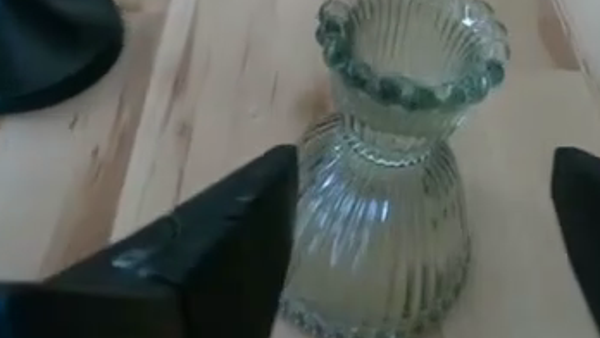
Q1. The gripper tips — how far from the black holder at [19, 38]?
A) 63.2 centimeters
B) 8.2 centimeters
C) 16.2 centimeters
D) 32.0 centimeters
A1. C

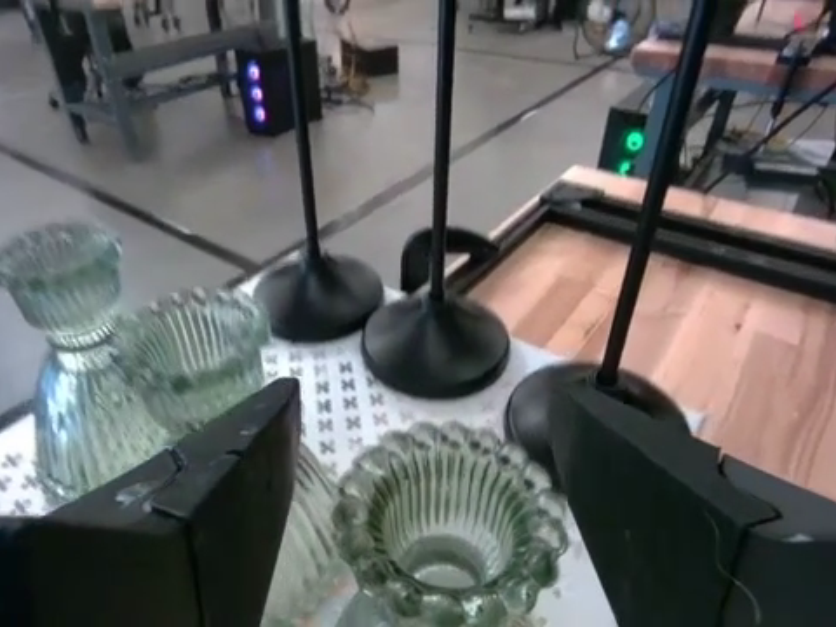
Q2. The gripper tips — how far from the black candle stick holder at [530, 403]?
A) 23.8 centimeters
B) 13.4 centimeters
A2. B

